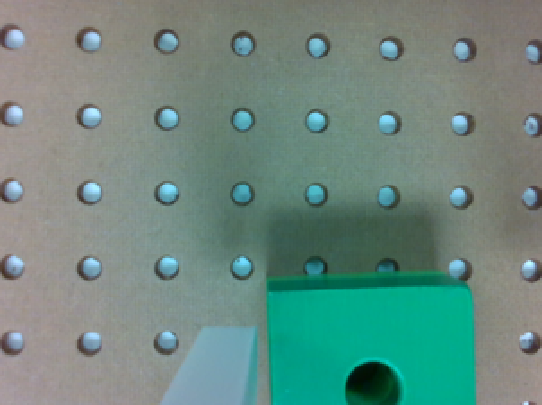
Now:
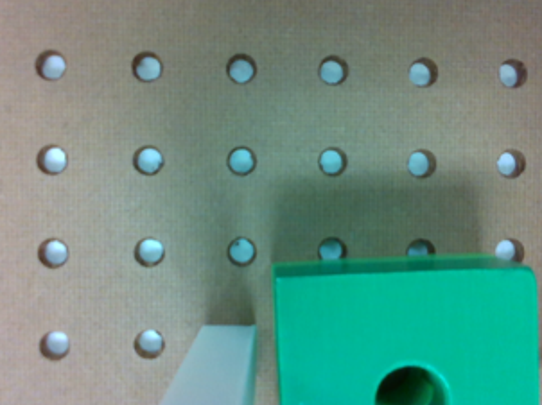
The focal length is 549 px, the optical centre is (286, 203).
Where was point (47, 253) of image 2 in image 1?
[84, 268]
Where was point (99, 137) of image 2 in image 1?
[127, 174]
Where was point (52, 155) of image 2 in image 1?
[90, 188]
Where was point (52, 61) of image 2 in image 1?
[90, 113]
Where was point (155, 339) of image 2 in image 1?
[171, 339]
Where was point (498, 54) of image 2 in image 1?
[450, 108]
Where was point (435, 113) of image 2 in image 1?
[399, 156]
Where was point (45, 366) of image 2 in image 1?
[82, 360]
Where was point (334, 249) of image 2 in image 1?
[317, 266]
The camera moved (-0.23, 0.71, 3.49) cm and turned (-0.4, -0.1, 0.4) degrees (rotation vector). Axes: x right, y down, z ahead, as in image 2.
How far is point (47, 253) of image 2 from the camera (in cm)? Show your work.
In image 1: (84, 268)
Lens distortion: small
Corrected for the turn = (84, 268) rotated by (0.4, 0.1, -0.4) degrees = (86, 265)
Parallax in x = 86 − 47 = 39 px
Pixels from centre = 86 − 286 = -200 px
Depth = (focal length × move right − pixels from centre × move ahead) / parallax = (549 × (-0.23) − (-200) × 3.49) / 39 = (-126.27 − (-698)) / 39 = 571.73 / 39 = 14.7 cm
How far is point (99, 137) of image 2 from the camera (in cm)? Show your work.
In image 1: (127, 174)
Lens distortion: small
Corrected for the turn = (127, 174) rotated by (0.4, 0.1, -0.4) degrees = (128, 171)
Parallax in y = 171 − 137 = 34 px
Pixels from centre = 171 − 203 = -32 px
Depth = (focal length × move down − pixels from centre × move ahead) / parallax = (549 × 0.71 − (-32) × 3.49) / 34 = (389.79 − (-111.68)) / 34 = 501.47 / 34 = 14.7 cm
